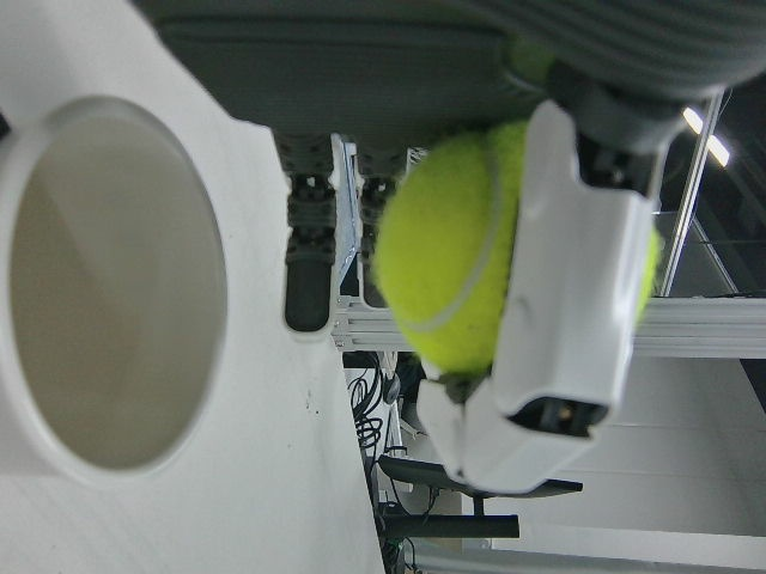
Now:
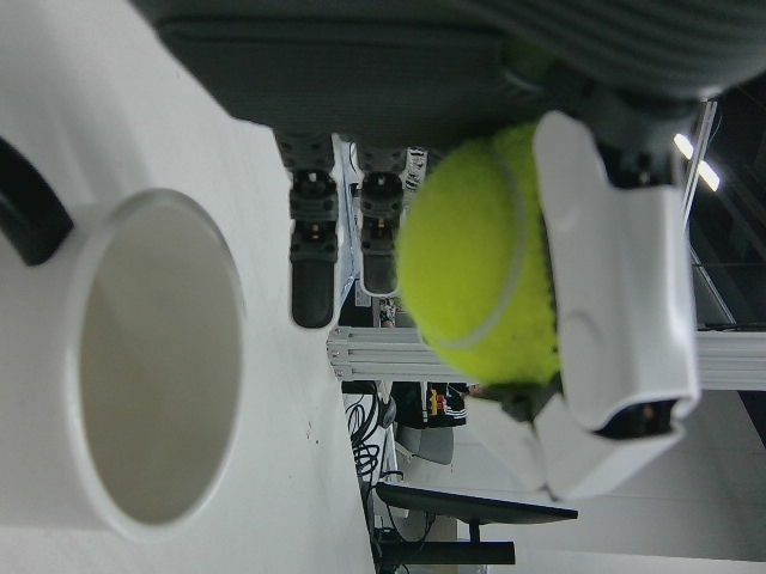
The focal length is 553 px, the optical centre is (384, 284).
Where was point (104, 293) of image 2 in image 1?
[73, 235]
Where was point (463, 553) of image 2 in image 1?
[467, 526]
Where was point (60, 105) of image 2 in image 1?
[25, 35]
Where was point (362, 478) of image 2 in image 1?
[365, 452]
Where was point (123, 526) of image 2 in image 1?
[73, 471]
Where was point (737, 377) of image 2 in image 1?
[749, 345]
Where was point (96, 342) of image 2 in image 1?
[65, 288]
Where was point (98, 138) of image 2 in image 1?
[70, 75]
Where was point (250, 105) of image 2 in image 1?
on the gripper
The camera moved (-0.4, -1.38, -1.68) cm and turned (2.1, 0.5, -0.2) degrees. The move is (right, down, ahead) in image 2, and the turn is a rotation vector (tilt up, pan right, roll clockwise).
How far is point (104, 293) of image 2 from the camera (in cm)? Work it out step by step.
Same point in image 1: (73, 235)
Lens distortion: small
Without the rotation = (73, 235) rotated by (-2.1, -0.5, 0.2) degrees = (68, 254)
Shift in y = 254 - 293 = -39 px
Pixels from centre = 254 - 284 = -30 px
Depth = (focal length × move down - pixels from centre × move ahead) / shift = (553 × (-1.38) - (-30) × (-1.68)) / (-39) = (-763.14 - 50.4) / (-39) = -813.54 / (-39) = 20.9 cm
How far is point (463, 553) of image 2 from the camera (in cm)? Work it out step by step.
Same point in image 1: (467, 526)
Lens distortion: small
Without the rotation = (467, 526) rotated by (-2.1, -0.5, 0.2) degrees = (463, 551)
Shift in y = 551 - 553 = -2 px, too small to triangulate
Estimated depth ≈ 107.8 cm
